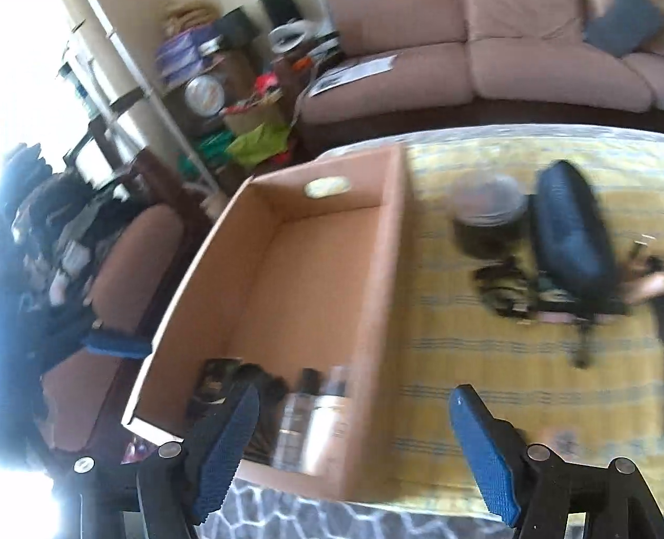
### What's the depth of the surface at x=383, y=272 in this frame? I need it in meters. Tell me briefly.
The estimated depth of the surface at x=383, y=272 from the camera is 0.231 meters.

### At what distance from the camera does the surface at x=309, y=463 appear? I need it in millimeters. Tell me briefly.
The distance from the camera to the surface at x=309, y=463 is 204 millimeters.

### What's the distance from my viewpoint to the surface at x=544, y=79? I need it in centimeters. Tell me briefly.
The camera is separated from the surface at x=544, y=79 by 68.7 centimeters.

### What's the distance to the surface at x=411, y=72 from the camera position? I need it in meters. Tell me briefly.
Seen from the camera, the surface at x=411, y=72 lies at a depth of 0.880 meters.

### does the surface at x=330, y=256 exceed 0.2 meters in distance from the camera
yes

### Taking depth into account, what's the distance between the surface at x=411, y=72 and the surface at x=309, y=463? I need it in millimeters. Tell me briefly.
The 3D distance between the surface at x=411, y=72 and the surface at x=309, y=463 comes to 1060 millimeters.

